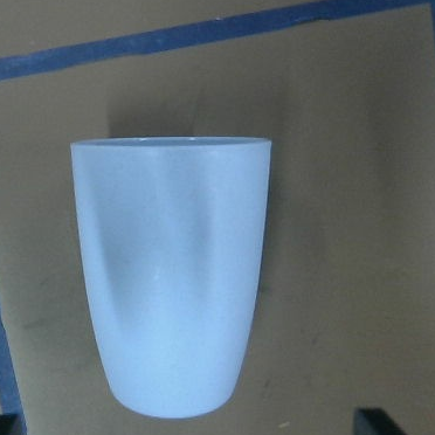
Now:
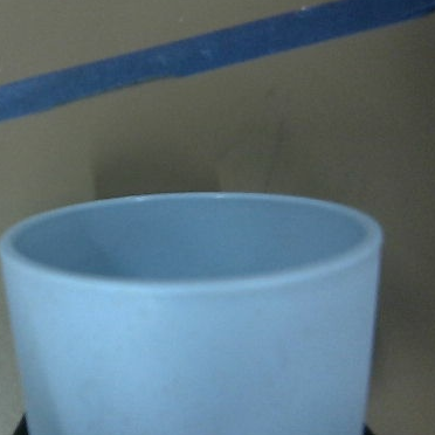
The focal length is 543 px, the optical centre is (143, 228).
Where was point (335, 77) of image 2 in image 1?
[235, 61]
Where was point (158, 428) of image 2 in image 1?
[119, 221]
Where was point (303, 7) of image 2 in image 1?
[218, 18]
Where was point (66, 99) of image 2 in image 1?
[72, 64]
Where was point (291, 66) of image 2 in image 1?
[210, 52]
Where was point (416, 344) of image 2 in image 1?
[281, 229]
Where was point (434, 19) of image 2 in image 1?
[295, 30]
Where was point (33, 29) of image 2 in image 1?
[54, 20]
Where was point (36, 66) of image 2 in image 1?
[55, 42]
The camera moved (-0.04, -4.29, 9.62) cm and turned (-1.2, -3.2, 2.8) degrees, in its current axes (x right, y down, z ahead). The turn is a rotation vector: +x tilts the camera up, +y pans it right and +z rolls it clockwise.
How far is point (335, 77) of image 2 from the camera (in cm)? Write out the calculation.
Same point in image 1: (235, 61)
Lens distortion: small
Corrected for the turn = (235, 61) rotated by (1.2, 3.2, -2.8) degrees = (259, 41)
Parallax in x = 259 − 335 = -76 px
Pixels from centre = 259 − 143 = 116 px
Depth = (focal length × move right − pixels from centre × move ahead) / parallax = (543 × (-0.04) − 116 × 9.62) / (-76) = (-21.72 − 1115.92) / (-76) = -1137.64 / (-76) = 15.0 cm
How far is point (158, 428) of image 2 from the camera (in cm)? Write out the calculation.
Same point in image 1: (119, 221)
Lens distortion: small
Corrected for the turn = (119, 221) rotated by (1.2, 3.2, -2.8) degrees = (149, 210)
Parallax in y = 210 − 428 = -218 px
Pixels from centre = 210 − 228 = -18 px
Depth = (focal length × move down − pixels from centre × move ahead) / parallax = (543 × (-4.29) − (-18) × 9.62) / (-218) = (-2329.47 − (-173.16)) / (-218) = -2156.31 / (-218) = 9.9 cm
